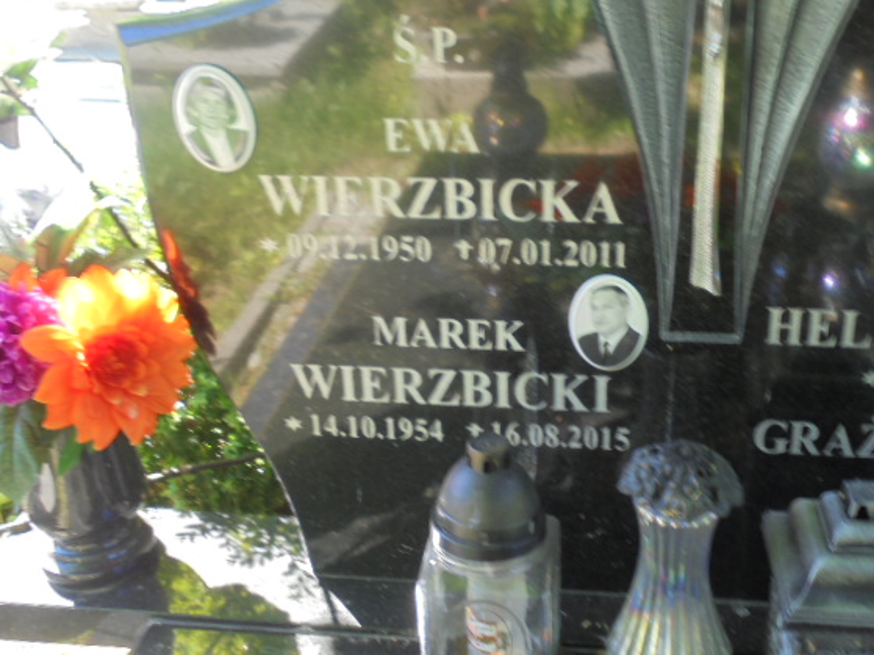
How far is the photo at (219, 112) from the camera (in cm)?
114.1
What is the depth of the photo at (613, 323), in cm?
118.0
